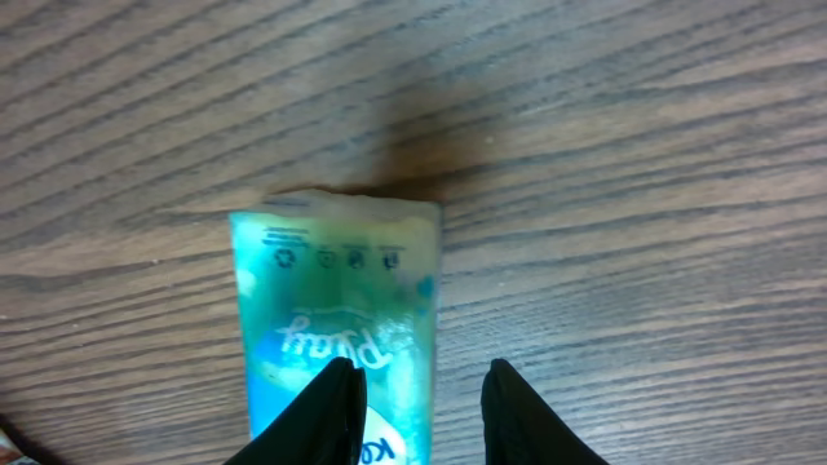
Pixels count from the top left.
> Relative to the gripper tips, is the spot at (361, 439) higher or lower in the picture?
lower
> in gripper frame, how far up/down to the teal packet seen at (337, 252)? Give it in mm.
up: 26
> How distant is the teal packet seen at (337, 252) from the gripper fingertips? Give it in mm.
34
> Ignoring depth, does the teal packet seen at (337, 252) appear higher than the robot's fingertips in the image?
yes
